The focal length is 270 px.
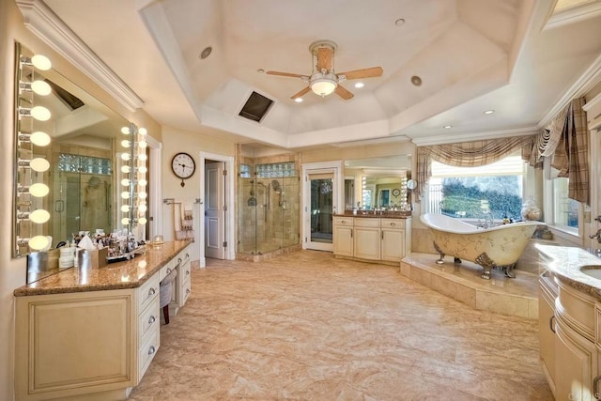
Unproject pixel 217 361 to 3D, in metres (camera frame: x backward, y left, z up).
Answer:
(-2.05, 0.63, -1.22)

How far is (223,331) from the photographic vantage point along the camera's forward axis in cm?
250

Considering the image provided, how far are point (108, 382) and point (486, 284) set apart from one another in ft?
12.1

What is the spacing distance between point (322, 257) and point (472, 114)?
11.7ft

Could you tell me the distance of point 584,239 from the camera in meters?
2.76

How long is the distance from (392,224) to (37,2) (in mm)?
4841

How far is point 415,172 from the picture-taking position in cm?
506

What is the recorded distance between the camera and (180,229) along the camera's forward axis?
4.36m

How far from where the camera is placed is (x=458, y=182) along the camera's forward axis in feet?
15.8

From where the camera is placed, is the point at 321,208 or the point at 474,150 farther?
the point at 321,208

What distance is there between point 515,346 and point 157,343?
2.87m

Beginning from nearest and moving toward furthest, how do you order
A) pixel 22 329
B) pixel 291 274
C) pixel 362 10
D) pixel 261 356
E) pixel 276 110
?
pixel 22 329 < pixel 261 356 < pixel 362 10 < pixel 291 274 < pixel 276 110

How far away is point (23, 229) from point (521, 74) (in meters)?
3.98

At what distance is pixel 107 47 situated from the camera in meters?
2.09

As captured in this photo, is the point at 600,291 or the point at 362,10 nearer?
the point at 600,291

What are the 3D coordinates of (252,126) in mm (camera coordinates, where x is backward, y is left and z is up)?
(-5066, 908, 1393)

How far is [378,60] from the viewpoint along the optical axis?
3441mm

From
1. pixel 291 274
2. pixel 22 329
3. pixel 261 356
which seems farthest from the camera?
pixel 291 274

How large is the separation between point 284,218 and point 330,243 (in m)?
1.27

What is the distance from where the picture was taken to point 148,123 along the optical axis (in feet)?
12.1

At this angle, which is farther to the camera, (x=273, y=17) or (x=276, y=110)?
(x=276, y=110)

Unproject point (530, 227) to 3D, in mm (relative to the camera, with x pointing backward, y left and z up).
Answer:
(-3100, -2639, -313)

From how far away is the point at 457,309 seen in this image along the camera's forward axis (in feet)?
9.82
